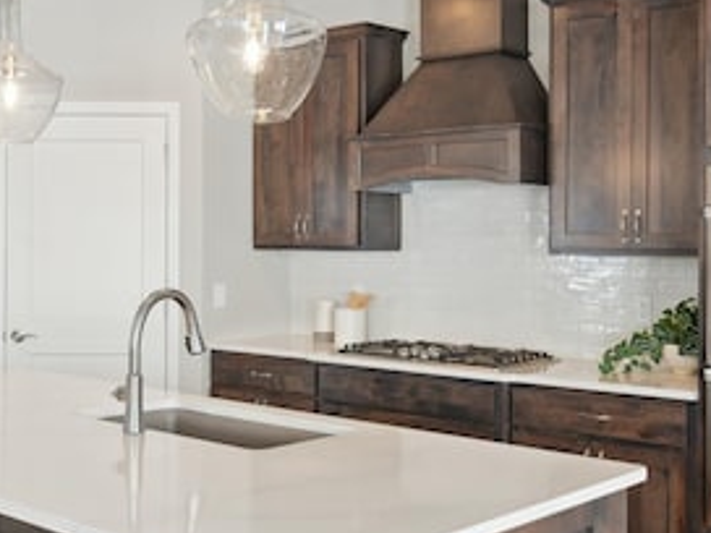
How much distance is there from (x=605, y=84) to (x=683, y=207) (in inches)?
23.0

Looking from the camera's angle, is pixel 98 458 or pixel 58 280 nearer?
pixel 98 458

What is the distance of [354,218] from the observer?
5330 mm

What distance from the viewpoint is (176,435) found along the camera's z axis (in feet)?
9.88

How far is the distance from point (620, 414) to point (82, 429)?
2071 millimetres

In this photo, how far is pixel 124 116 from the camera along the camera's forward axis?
5.45 metres

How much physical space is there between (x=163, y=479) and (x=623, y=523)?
1039mm

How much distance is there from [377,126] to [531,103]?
72 centimetres

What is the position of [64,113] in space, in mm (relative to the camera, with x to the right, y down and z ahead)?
(-1437, -754, 5403)

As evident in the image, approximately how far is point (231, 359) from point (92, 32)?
5.79 ft

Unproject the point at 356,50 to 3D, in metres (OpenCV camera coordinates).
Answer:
(0.00, -1.03, 5.29)

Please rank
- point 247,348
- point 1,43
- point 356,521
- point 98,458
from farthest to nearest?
point 247,348 → point 1,43 → point 98,458 → point 356,521

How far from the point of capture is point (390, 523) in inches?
81.0

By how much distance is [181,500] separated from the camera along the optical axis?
7.23 ft

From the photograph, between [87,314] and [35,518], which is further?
[87,314]

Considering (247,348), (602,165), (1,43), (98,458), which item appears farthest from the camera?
(247,348)

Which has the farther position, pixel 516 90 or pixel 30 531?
pixel 516 90

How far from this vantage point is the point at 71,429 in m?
2.93

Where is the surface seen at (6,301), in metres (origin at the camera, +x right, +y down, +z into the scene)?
(-1.73, 0.17, 5.43)

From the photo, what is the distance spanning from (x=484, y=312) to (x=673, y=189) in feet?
4.03

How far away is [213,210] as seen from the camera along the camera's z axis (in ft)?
18.2

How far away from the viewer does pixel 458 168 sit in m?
4.78

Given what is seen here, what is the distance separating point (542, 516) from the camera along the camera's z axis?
225 centimetres
